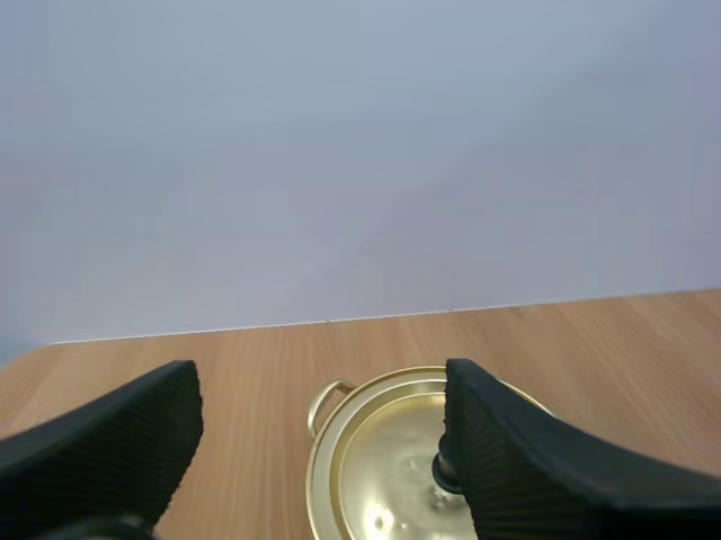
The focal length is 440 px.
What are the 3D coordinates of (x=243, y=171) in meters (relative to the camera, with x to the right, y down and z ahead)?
(-0.109, -0.085, 0.382)

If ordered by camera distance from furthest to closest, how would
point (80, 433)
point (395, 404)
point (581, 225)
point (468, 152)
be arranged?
1. point (581, 225)
2. point (468, 152)
3. point (395, 404)
4. point (80, 433)

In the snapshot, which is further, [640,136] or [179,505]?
[640,136]

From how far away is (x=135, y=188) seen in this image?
38.0 cm

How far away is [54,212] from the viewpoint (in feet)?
1.263

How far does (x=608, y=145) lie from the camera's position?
0.402 meters

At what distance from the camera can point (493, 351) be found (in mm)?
441

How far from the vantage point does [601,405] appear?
1.251 feet

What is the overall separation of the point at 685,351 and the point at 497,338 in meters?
0.183

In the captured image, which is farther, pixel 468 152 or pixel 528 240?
pixel 528 240

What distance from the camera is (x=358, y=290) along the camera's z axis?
47.1cm

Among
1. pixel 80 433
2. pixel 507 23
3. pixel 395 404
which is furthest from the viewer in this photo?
pixel 507 23

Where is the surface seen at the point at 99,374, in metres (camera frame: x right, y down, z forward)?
(-0.267, 0.105, 0.431)

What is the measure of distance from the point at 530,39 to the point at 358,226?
0.698 ft

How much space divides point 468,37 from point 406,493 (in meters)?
0.324

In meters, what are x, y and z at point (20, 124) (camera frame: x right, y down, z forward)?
(-0.271, -0.113, 0.339)

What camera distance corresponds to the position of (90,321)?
0.459 m

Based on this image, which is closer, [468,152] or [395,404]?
[395,404]

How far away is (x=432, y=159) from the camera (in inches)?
15.49

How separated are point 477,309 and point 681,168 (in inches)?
9.61

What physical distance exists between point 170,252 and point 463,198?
28.7 cm

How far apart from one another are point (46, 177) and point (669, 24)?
524mm

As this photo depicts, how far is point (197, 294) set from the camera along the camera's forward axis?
454 millimetres
